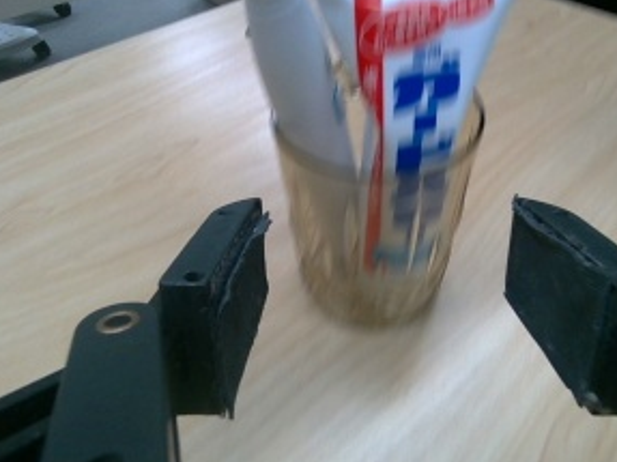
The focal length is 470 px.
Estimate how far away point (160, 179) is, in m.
0.298
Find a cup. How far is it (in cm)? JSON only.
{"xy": [372, 284], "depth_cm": 21.0}
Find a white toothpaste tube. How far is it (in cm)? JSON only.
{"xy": [415, 7], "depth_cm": 14.5}
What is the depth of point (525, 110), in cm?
33.6
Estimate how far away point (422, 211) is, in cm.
18.2
